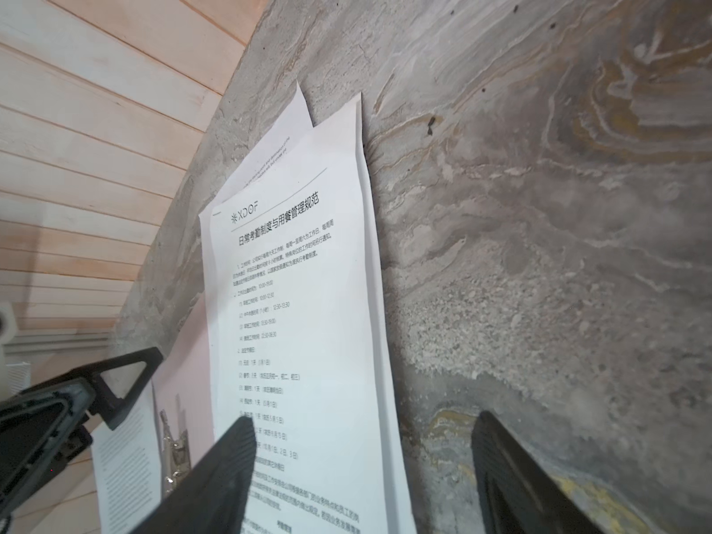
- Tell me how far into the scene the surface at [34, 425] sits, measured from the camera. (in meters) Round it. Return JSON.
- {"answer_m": 0.24}
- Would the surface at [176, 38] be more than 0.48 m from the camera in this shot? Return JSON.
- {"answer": false}
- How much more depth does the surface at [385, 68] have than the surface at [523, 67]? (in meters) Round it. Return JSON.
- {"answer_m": 0.06}
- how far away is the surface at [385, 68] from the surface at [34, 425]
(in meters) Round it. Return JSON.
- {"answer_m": 0.36}
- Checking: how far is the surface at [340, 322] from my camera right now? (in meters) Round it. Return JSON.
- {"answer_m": 0.19}
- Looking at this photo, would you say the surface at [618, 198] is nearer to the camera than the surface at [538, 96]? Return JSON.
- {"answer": true}
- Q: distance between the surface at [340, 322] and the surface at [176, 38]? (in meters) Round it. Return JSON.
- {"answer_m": 0.37}
